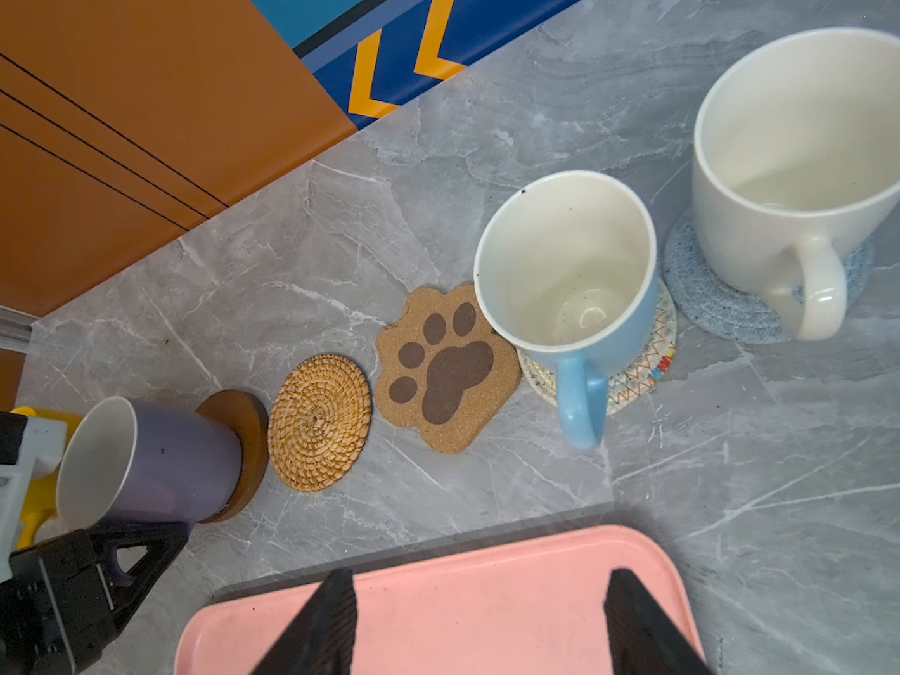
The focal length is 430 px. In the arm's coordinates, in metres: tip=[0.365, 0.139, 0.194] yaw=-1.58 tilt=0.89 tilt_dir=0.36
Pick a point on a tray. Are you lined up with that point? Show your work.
Tray: pixel (234, 643)
Spot straight below the gripper: (605, 538)
Gap right in the picture ~ -0.286 m
Gap up in the picture ~ -0.076 m
Picture right, in the arm's axes = (cos(yaw), sin(yaw)) = (cos(-1.58), sin(-1.58)) = (-0.009, -1.000)
Picture up, in the arm's axes = (-sin(yaw), cos(yaw)) = (1.000, -0.009)
Move = gap right * picture right + gap up * picture up = -0.286 * (-0.009, -1.000) + (-0.076) * (1.000, -0.009) = (-0.073, 0.287) m
Goal = tip + move = (0.365, 0.139) + (-0.073, 0.287) = (0.292, 0.426) m
Distance to move = sqrt((-0.073)**2 + 0.287**2) = 0.296 m
Lined up (within 0.02 m)? 0.296 >= 0.02, so no
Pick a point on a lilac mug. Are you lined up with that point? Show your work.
Lilac mug: pixel (170, 466)
Spot straight below the gripper: (605, 538)
Gap right in the picture ~ -0.289 m
Gap up in the picture ~ 0.043 m
Picture right, in the arm's axes = (cos(yaw), sin(yaw)) = (cos(-1.58), sin(-1.58)) = (-0.009, -1.000)
Picture up, in the arm's axes = (-sin(yaw), cos(yaw)) = (1.000, -0.009)
Move = gap right * picture right + gap up * picture up = -0.289 * (-0.009, -1.000) + 0.043 * (1.000, -0.009) = (0.046, 0.289) m
Goal = tip + move = (0.365, 0.139) + (0.046, 0.289) = (0.411, 0.428) m
Distance to move = sqrt(0.046**2 + 0.289**2) = 0.293 m
Lined up (within 0.02 m)? 0.293 >= 0.02, so no
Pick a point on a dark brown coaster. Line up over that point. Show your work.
Dark brown coaster: pixel (249, 433)
Spot straight below the gripper: (605, 538)
Gap right in the picture ~ -0.297 m
Gap up in the picture ~ 0.074 m
Picture right, in the arm's axes = (cos(yaw), sin(yaw)) = (cos(-1.58), sin(-1.58)) = (-0.009, -1.000)
Picture up, in the arm's axes = (-sin(yaw), cos(yaw)) = (1.000, -0.009)
Move = gap right * picture right + gap up * picture up = -0.297 * (-0.009, -1.000) + 0.074 * (1.000, -0.009) = (0.077, 0.296) m
Goal = tip + move = (0.365, 0.139) + (0.077, 0.296) = (0.442, 0.435) m
Distance to move = sqrt(0.077**2 + 0.296**2) = 0.306 m
Lined up to begin with (within 0.02 m)? 0.306 >= 0.02, so no
